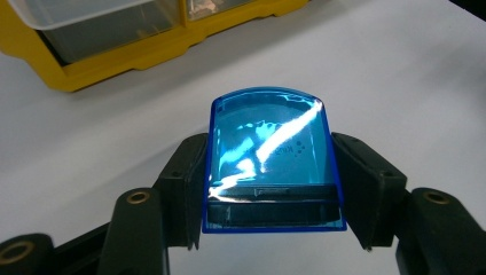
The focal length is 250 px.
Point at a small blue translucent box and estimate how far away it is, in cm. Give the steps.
Location: (272, 188)
Edge pixels: (274, 87), (274, 230)
Size in pixels = 230 - 87 = 143 px
Real size: about 5.2 cm
Depth = focal length * real size / size in pixels = 250 * 5.2 / 143 = 9.1 cm
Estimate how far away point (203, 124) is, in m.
0.233
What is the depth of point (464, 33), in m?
0.364
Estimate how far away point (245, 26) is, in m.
0.311
